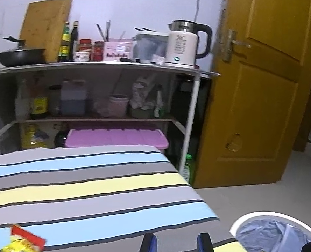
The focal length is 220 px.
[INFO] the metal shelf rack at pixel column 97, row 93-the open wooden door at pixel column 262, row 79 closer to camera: open wooden door
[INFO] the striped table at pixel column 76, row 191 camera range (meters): 0.348
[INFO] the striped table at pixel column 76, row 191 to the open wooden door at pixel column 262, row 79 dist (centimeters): 119.6
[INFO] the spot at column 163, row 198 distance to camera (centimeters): 35.2
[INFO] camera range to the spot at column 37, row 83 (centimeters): 111.2
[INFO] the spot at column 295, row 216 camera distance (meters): 1.101
